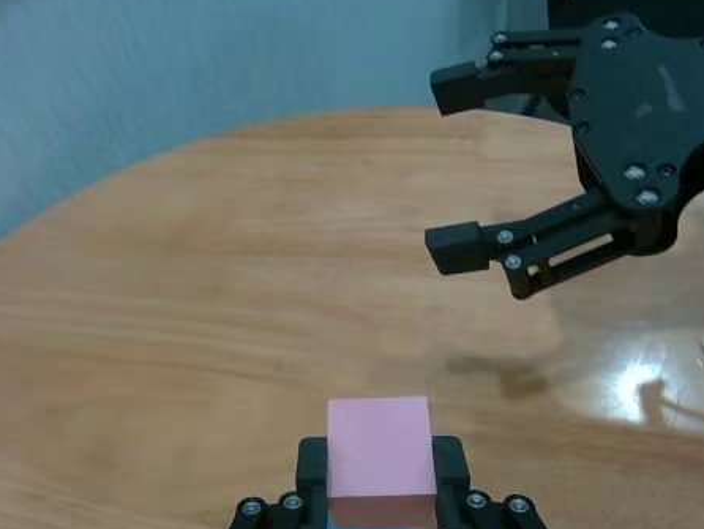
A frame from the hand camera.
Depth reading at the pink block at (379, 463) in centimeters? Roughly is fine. ~17 cm
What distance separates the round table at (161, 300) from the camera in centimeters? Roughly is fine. ~37 cm
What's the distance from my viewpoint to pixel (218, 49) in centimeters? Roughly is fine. ~59 cm
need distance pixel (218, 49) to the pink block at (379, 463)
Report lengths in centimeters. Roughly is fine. ~51 cm
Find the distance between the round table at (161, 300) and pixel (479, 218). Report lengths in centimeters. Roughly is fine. ~19 cm
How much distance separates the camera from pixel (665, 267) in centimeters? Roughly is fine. ~32 cm
